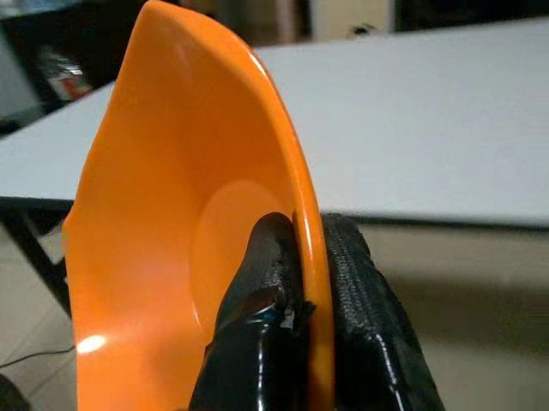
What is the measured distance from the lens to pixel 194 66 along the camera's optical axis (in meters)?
0.11

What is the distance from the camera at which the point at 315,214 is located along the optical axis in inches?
2.68

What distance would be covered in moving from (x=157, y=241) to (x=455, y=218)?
0.715ft

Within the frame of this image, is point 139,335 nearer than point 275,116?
No

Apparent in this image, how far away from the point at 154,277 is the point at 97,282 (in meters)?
0.03

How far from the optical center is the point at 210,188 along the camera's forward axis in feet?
0.48

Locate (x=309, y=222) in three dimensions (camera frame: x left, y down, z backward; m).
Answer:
(-0.007, 0.004, -0.067)

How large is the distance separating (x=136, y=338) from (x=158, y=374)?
0.070ft

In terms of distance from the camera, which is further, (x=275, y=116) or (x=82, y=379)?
(x=82, y=379)

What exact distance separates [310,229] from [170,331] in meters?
0.13

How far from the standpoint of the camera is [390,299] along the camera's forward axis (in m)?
0.06

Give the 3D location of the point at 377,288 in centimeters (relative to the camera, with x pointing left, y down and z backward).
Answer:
(-1.9, 1.6, -6.3)

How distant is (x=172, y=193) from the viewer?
16.1 cm

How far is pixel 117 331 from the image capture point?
180 millimetres

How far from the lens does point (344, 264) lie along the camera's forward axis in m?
0.07

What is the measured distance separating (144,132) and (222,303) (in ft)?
0.35

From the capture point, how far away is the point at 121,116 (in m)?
0.15

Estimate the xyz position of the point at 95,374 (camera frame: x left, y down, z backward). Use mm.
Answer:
(89, 87, -175)

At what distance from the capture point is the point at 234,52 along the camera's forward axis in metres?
0.09

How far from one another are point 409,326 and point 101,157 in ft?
0.49

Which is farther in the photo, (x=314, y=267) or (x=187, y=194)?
(x=187, y=194)
